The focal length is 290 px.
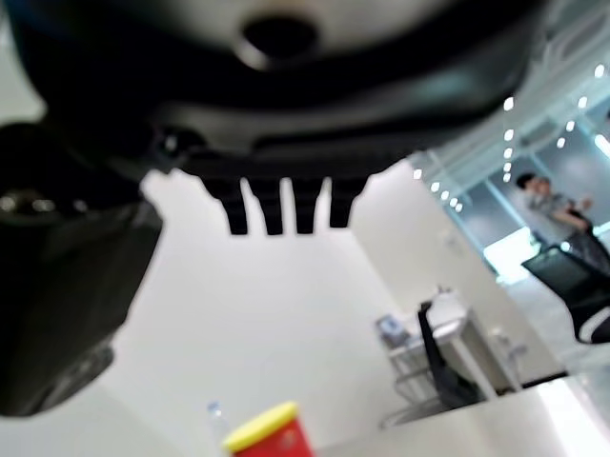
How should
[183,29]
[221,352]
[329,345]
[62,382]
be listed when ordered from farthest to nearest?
[329,345], [221,352], [62,382], [183,29]

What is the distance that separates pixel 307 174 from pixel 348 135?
0.060 feet

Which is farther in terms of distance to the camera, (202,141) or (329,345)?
(329,345)

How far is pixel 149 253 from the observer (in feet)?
0.218

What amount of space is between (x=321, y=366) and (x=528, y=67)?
4.426 ft

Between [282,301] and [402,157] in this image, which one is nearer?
[402,157]

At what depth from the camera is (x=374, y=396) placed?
1.408 meters

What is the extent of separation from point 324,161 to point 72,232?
0.165 ft

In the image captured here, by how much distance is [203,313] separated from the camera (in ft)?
3.218

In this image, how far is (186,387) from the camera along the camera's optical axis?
849 millimetres

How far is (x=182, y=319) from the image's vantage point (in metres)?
0.925

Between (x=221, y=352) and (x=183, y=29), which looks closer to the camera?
(x=183, y=29)

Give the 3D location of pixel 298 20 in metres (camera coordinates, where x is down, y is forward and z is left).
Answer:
(-0.030, 0.040, 0.001)

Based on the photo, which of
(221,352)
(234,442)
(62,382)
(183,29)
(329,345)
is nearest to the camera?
(183,29)

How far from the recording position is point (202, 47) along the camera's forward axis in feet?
0.133

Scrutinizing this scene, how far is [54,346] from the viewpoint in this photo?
0.185ft

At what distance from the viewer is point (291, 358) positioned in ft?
3.810

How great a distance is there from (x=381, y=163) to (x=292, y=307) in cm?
126.6

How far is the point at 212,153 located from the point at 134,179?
18 mm

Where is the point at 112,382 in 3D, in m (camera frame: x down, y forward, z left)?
(0.370, 0.738, 0.486)

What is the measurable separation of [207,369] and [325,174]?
992mm

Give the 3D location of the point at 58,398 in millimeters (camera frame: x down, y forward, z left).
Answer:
(38, 68, 58)

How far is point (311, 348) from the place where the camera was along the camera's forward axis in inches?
49.56
